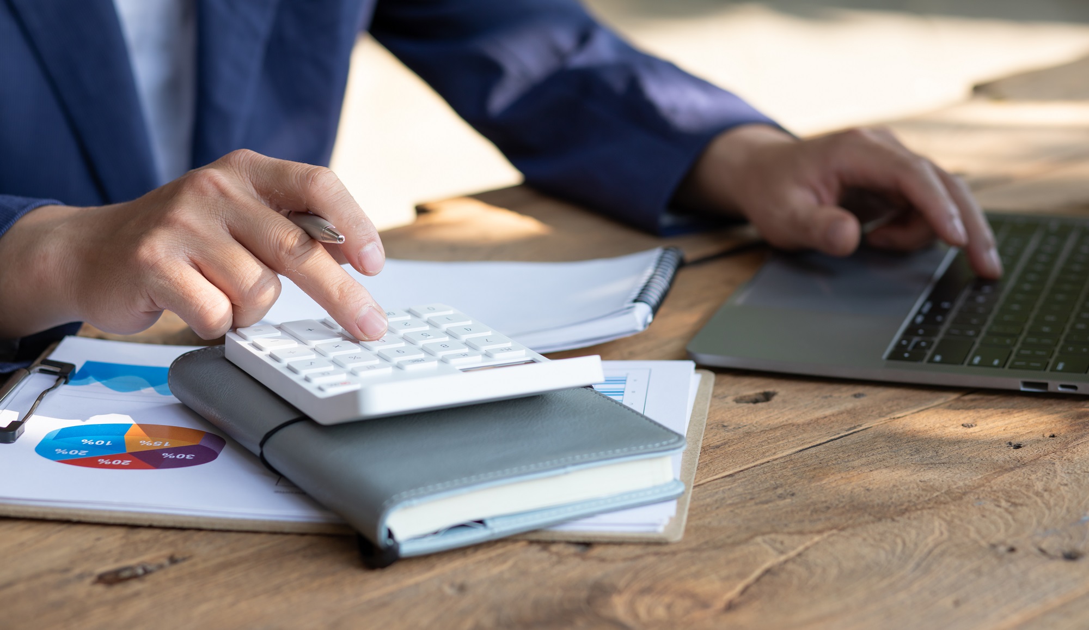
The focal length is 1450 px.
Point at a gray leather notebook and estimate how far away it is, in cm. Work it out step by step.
Pixel: (443, 459)
Opposite edges: (177, 398), (683, 485)
Span in the image = sqrt((683 - 177)^2 + (485 - 398)^2) = 513 px
True span: about 18.4 cm
Depth = focal length * true span / span in the image = 1450 * 18.4 / 513 = 52.0 cm
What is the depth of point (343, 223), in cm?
60.1
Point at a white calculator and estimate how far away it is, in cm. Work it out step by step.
Pixel: (398, 363)
Opposite edges: (228, 356), (598, 366)
Span in the image = sqrt((598 - 228)^2 + (366 - 356)^2) = 370 px
True span: about 14.1 cm
Depth = focal length * true span / span in the image = 1450 * 14.1 / 370 = 55.3 cm
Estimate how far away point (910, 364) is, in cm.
65.4
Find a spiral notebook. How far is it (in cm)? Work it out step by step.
Pixel: (521, 293)
Opposite edges: (280, 296), (665, 293)
Span in the image = sqrt((665 - 280)^2 + (296 - 293)^2) = 385 px
True span: about 19.7 cm
Depth = focal length * true span / span in the image = 1450 * 19.7 / 385 = 74.2 cm
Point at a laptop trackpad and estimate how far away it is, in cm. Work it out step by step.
Pixel: (844, 282)
Opposite edges: (746, 289), (933, 276)
Span in the image = sqrt((933 - 746)^2 + (289 - 276)^2) = 187 px
True span: about 10.1 cm
Depth = focal length * true span / span in the image = 1450 * 10.1 / 187 = 78.3 cm
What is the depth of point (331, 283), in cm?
59.3
